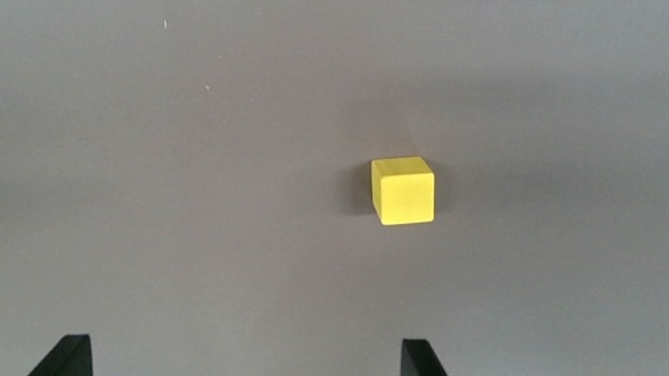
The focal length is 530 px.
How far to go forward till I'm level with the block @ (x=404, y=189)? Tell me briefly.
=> Depth-wise, along the approach, the block @ (x=404, y=189) lies in front of the fingers by 31.5 centimeters.
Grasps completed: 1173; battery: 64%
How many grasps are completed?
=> 1173 grasps have been completed.
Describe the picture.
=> A yellow cube sits on a plain grey surface, with two dark gripper fingers showing at the bottom edge.
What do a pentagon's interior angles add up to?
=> The interior angles of a pentagon add up to 540 degrees.
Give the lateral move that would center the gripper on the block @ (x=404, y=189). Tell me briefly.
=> Taken left-right from the claw, the block @ (x=404, y=189) is located 12.1 centimeters to the right.
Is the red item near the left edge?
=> It's yellow, and right of centre.
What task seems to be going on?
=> Probably picking up a small cube
